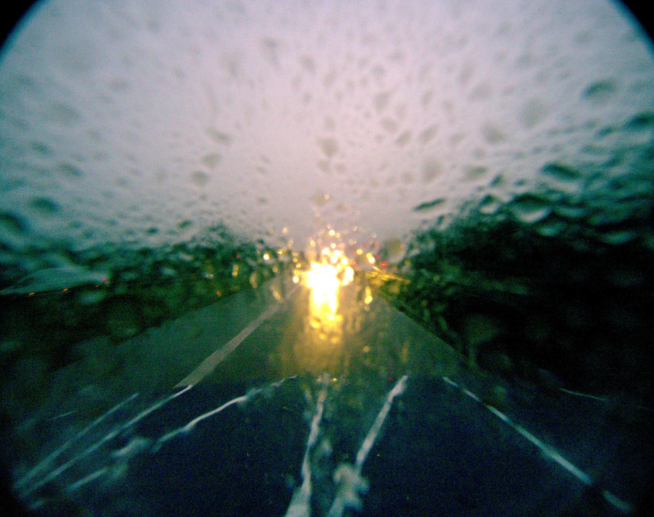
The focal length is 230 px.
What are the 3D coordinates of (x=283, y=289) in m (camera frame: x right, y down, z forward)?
(-2.66, 1.67, 13.67)

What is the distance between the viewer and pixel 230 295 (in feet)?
38.5

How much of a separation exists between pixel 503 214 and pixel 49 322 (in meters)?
40.6

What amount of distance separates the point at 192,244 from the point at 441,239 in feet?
142

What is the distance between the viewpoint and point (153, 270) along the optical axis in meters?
32.5

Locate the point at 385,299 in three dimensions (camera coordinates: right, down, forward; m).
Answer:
(2.30, 1.53, 9.19)

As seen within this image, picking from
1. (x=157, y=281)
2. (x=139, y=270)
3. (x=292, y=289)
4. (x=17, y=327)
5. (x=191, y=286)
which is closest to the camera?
(x=17, y=327)

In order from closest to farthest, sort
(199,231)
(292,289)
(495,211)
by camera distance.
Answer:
(292,289) → (495,211) → (199,231)

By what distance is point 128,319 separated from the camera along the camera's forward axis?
7.99 metres

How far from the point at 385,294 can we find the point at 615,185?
948 inches

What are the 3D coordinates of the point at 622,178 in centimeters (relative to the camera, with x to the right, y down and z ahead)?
(2360, -658, 1842)

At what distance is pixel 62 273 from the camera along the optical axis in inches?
816

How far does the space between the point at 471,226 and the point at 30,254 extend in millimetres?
61817

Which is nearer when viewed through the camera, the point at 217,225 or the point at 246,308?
the point at 246,308

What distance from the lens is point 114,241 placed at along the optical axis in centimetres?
3371

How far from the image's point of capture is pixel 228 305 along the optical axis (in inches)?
354

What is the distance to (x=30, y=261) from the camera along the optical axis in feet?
85.7

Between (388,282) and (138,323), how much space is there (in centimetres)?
950

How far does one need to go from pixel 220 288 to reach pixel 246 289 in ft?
10.0

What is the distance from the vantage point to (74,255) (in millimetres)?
28976

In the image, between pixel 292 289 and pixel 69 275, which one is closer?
pixel 292 289

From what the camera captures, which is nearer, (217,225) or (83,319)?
(83,319)

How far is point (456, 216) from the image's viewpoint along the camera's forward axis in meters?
46.9
